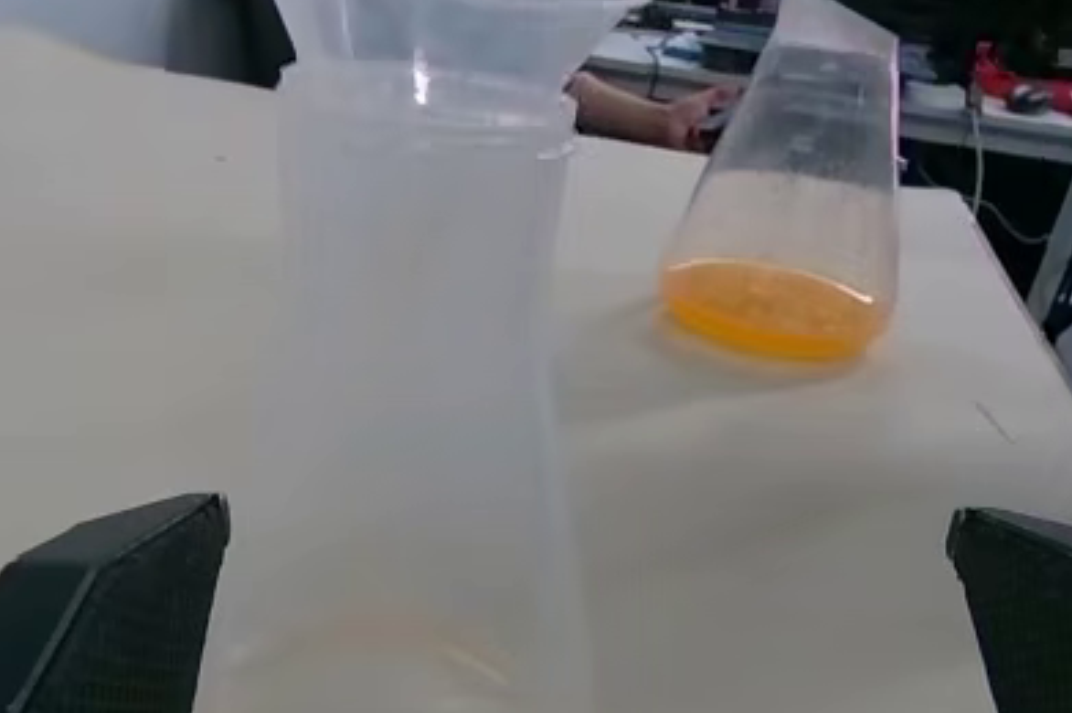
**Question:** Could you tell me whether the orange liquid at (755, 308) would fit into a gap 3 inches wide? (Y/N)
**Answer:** Y

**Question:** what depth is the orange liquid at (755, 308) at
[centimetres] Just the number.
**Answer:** 41.4

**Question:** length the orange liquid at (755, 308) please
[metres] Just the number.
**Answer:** 0.086

